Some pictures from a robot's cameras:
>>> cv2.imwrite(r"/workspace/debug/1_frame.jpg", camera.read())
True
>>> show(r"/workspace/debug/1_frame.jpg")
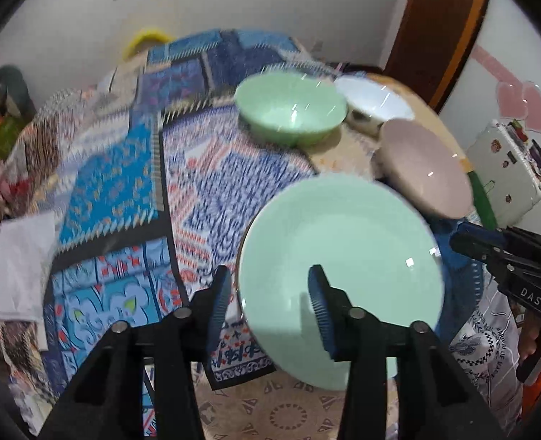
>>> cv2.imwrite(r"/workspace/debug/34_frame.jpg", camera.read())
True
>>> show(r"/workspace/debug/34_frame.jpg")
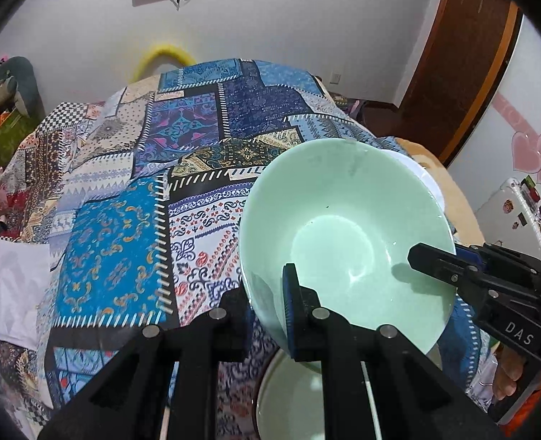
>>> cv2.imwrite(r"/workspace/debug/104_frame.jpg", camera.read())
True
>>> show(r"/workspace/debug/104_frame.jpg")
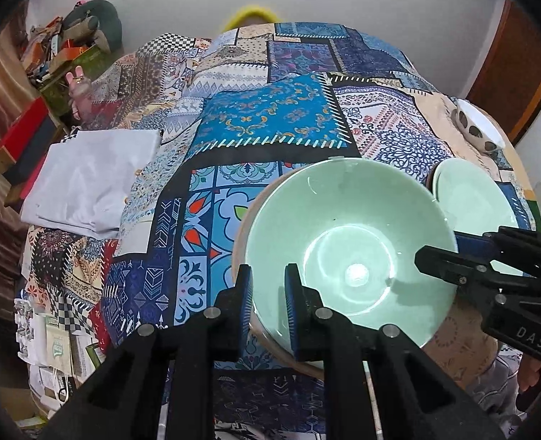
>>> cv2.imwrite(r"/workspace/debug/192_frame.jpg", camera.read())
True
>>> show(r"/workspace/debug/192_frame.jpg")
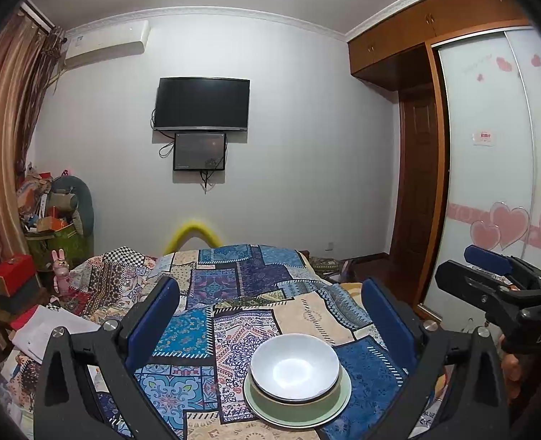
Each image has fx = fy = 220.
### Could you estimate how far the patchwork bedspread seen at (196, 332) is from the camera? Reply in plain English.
Depth: 0.492 m.

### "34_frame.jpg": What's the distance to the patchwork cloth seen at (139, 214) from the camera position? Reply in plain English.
I'd estimate 0.251 m.

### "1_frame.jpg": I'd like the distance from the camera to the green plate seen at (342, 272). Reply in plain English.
Depth: 0.186 m.

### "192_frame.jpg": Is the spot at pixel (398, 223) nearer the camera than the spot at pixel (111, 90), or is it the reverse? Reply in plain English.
It's the spot at pixel (111, 90).

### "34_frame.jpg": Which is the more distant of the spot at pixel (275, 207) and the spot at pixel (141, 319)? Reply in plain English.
Probably the spot at pixel (141, 319).

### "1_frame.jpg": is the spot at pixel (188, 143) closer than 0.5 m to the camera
yes

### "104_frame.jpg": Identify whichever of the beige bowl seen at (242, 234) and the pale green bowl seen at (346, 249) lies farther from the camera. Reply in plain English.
That's the pale green bowl.

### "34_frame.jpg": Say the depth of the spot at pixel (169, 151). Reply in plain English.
0.393 m from the camera.

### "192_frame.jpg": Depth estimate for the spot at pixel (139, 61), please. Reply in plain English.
About 1.241 m.

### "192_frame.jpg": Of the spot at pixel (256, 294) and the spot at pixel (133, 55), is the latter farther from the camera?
yes

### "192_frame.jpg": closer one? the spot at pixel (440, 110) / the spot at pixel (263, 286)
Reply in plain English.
Should be the spot at pixel (263, 286).

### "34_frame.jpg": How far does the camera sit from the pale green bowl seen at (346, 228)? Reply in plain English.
Maybe 0.166 m.

